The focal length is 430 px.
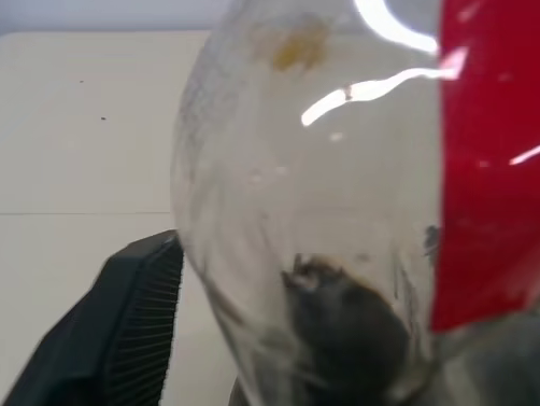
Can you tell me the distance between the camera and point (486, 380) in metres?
0.098

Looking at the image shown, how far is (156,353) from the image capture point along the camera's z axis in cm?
7.7

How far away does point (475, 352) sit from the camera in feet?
0.343

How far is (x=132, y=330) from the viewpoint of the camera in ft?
0.224

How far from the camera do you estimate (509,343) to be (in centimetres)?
11.5

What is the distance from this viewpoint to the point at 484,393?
0.305ft

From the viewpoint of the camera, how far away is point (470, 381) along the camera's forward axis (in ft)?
0.303

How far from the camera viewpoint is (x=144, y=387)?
7.2 centimetres
